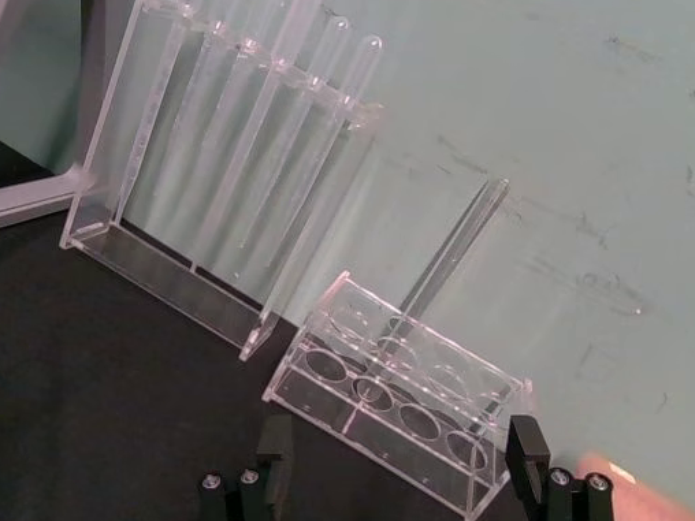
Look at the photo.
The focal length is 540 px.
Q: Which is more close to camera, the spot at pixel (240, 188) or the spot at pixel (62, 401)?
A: The spot at pixel (62, 401).
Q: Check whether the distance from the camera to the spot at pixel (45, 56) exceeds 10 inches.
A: Yes.
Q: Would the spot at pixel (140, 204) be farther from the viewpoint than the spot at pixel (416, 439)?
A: Yes.
